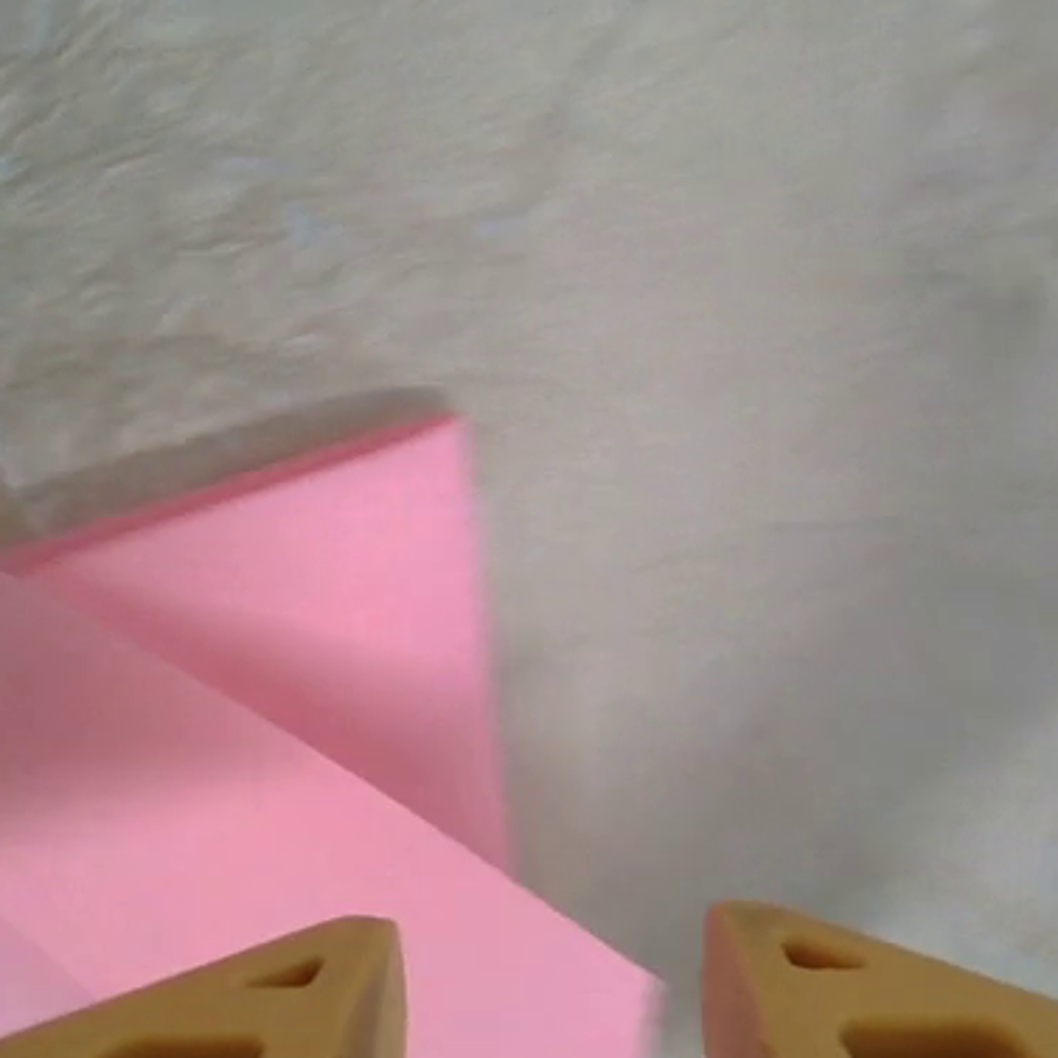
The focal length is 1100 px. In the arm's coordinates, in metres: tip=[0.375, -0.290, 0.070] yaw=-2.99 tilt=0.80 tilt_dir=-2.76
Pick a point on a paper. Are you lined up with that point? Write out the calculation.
Paper: at (150, 789)
Where the gripper would land if lowered vertically: (286, 791)
Offset right in the image ≈ -0.013 m
Offset up in the image ≈ 0.005 m
Image right, in the arm's axes = (cos(yaw), sin(yaw)) = (cos(-2.99), sin(-2.99)) = (-0.989, -0.151)
Image up, in the arm's axes = (-sin(yaw), cos(yaw)) = (0.151, -0.989)
Move = offset right × image right + offset up × image up = -0.013 × (-0.989, -0.151) + 0.005 × (0.151, -0.989) = (0.014, -0.003) m
Target = tip + move = (0.375, -0.290) + (0.014, -0.003) = (0.389, -0.293) m
Distance to move = √(0.014² + (-0.003)²) = 0.014 m
Lined up (within 0.02 m)? 0.014 < 0.02, so yes
